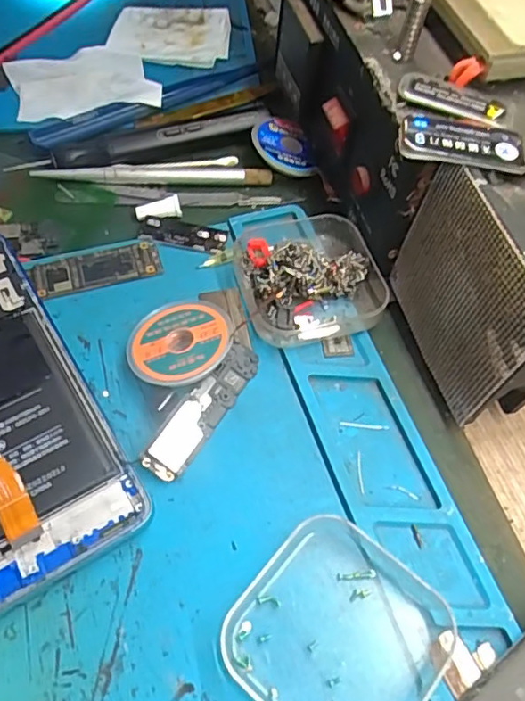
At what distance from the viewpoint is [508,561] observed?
8.83 inches

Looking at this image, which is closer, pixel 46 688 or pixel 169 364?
pixel 46 688

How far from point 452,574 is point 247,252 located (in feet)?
0.531

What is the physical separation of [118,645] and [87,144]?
240 mm

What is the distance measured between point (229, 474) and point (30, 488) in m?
0.074

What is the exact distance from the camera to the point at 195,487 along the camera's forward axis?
0.750 ft

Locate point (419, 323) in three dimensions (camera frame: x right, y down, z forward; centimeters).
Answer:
(7.0, -1.2, 26.2)

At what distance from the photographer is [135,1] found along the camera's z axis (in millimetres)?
378

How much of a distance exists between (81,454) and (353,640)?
11.9 centimetres

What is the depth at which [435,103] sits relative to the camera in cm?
22.0

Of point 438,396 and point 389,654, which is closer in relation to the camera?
point 389,654

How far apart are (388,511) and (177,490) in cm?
8.2

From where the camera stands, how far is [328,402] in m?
0.251

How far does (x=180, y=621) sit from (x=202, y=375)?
0.298ft

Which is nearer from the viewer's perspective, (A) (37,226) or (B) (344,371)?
(B) (344,371)

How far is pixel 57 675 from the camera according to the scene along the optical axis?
7.60 inches

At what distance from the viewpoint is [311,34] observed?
0.879 feet

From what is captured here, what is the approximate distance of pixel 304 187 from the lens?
1.022 ft

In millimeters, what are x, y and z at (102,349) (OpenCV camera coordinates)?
(-71, -1, 258)

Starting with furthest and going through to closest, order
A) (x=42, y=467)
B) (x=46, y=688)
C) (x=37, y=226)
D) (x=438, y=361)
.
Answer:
1. (x=37, y=226)
2. (x=438, y=361)
3. (x=42, y=467)
4. (x=46, y=688)

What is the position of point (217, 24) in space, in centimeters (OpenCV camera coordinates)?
(-2.9, -20.7, 36.4)

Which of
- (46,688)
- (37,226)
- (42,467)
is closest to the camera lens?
(46,688)

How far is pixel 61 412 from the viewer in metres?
0.232
